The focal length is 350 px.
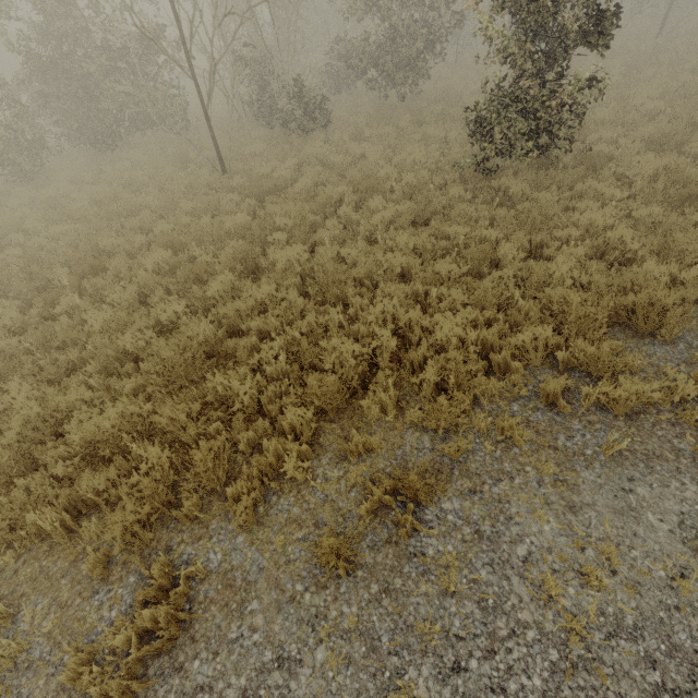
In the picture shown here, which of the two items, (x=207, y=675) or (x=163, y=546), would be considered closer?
(x=207, y=675)

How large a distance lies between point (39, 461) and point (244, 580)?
132 inches

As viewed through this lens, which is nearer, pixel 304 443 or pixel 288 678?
pixel 288 678

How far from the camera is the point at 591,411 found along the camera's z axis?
13.2 feet

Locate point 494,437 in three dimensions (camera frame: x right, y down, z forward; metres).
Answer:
(1.65, 1.01, 3.95)

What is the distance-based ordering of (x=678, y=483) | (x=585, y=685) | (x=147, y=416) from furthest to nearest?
(x=147, y=416) → (x=678, y=483) → (x=585, y=685)

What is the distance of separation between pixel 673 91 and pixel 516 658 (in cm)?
1639

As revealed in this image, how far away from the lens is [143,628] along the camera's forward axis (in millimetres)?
3021

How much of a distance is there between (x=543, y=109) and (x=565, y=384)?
18.6 feet

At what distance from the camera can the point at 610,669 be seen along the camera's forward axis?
8.38 ft

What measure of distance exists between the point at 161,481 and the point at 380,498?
2.46 metres

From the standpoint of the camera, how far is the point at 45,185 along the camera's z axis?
13.2 meters

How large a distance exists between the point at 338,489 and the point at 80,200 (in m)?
13.1

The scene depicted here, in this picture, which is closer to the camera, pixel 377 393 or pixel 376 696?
pixel 376 696

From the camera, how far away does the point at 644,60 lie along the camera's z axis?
49.9 feet

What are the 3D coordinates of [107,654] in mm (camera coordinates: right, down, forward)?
(-2082, 2637, 3008)

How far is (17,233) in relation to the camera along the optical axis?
9.98 meters

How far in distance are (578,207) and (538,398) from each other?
5007mm

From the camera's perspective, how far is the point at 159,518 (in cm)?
383

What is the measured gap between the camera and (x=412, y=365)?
502cm

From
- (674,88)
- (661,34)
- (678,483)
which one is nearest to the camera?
(678,483)

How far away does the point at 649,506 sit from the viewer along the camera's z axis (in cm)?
326

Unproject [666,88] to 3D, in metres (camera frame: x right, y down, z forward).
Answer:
(10.57, -8.65, 11.60)
